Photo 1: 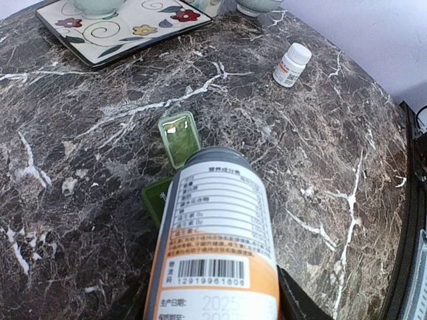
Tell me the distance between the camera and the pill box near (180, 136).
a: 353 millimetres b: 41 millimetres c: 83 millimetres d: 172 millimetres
d: 172 millimetres

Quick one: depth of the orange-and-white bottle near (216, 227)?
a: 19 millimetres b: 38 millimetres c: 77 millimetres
c: 77 millimetres

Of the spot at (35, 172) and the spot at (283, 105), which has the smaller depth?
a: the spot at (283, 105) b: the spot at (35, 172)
b: the spot at (35, 172)

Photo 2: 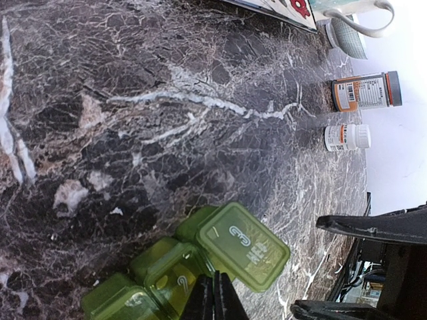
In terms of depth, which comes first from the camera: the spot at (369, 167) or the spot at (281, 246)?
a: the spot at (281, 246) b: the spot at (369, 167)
a: the spot at (281, 246)

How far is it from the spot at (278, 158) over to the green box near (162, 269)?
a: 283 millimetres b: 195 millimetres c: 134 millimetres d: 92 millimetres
c: 134 millimetres

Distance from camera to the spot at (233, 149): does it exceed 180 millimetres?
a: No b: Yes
a: No

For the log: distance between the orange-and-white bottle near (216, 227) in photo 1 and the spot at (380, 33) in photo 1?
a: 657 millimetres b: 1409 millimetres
a: 657 millimetres

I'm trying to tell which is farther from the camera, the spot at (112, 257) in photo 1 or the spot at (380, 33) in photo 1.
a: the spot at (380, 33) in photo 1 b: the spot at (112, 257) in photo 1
a: the spot at (380, 33) in photo 1

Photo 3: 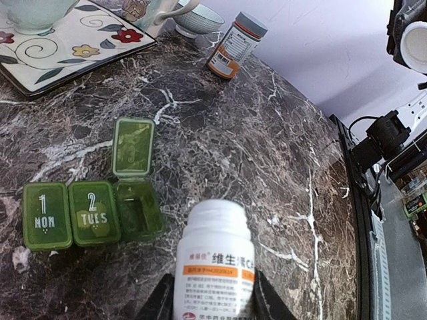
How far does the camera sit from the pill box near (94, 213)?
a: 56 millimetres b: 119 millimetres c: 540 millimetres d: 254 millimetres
b: 119 millimetres

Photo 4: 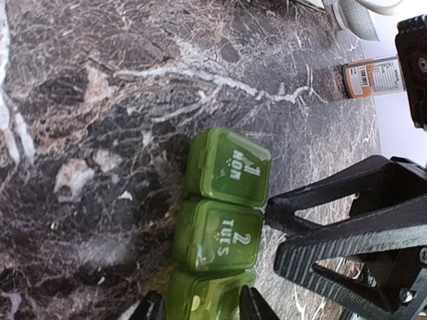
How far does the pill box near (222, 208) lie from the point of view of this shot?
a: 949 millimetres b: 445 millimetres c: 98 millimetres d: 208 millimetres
c: 98 millimetres

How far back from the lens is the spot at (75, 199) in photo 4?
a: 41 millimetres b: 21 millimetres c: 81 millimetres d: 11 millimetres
c: 81 millimetres

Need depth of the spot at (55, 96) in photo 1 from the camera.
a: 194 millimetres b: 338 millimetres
a: 194 millimetres

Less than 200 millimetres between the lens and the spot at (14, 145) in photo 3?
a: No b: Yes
b: Yes

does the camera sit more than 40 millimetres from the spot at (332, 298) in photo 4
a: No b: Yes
b: Yes

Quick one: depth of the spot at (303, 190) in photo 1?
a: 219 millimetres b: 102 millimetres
a: 219 millimetres

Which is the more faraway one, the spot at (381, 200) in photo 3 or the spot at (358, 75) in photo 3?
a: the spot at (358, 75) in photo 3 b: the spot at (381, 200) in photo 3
a: the spot at (358, 75) in photo 3

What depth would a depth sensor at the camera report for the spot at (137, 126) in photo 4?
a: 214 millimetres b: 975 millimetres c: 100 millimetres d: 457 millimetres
c: 100 millimetres

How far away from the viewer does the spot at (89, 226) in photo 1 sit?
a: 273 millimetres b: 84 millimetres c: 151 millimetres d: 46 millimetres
c: 151 millimetres

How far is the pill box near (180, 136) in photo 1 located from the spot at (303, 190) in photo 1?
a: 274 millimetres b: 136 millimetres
b: 136 millimetres

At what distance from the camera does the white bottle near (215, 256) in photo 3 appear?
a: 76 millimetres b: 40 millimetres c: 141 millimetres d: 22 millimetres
a: 76 millimetres

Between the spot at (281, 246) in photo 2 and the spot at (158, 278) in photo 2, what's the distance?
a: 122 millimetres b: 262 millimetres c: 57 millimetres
c: 57 millimetres

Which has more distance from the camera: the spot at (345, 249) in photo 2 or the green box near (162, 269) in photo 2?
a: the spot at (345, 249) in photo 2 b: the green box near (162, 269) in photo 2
a: the spot at (345, 249) in photo 2

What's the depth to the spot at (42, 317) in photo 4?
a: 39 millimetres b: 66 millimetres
b: 66 millimetres

